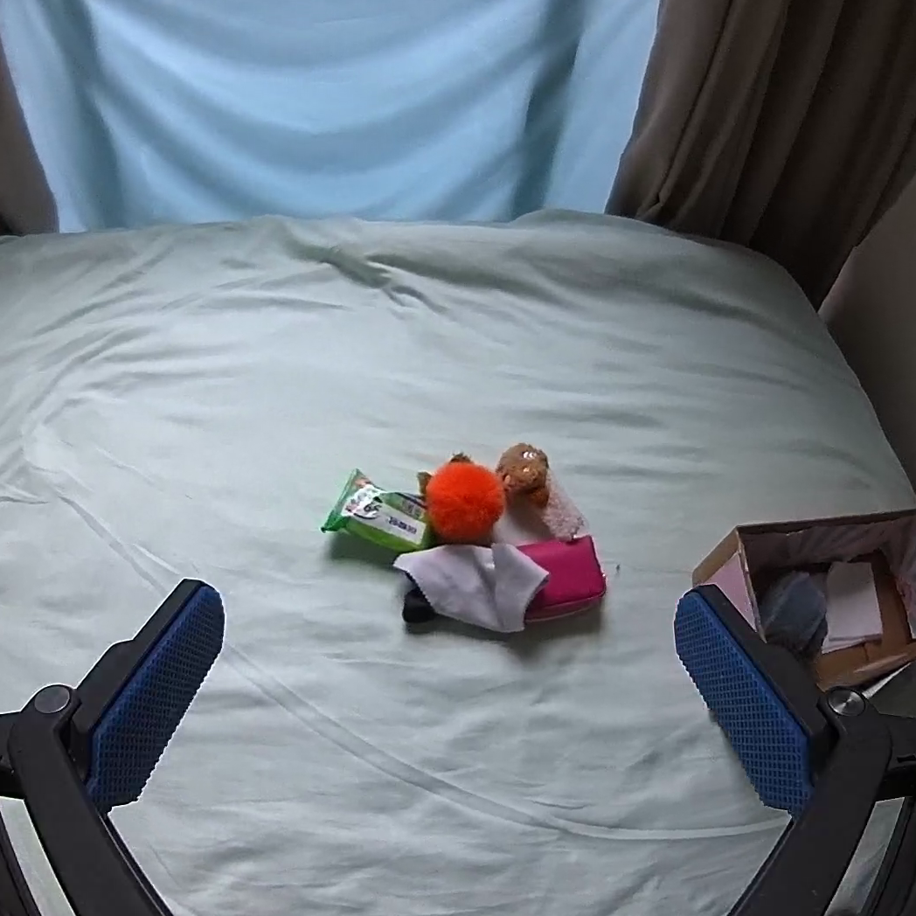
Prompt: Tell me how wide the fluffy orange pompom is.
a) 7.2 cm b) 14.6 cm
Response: a

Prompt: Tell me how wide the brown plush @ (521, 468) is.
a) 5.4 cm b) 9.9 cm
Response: a

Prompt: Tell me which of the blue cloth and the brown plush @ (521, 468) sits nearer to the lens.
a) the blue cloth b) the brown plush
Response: b

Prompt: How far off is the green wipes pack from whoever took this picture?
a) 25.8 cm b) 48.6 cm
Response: b

